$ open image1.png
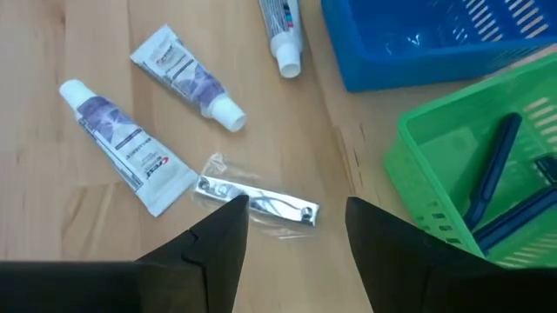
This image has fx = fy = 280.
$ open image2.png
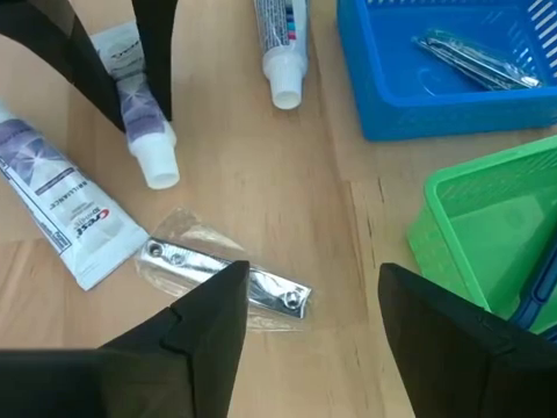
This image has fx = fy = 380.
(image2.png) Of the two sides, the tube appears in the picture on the left.
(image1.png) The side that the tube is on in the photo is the left.
